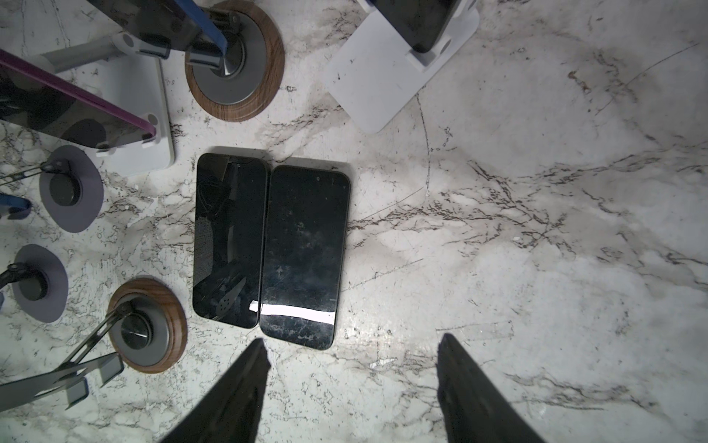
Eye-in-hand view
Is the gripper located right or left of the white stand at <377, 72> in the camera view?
left

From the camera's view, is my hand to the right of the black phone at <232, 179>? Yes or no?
yes

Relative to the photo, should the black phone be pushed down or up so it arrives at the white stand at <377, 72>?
up

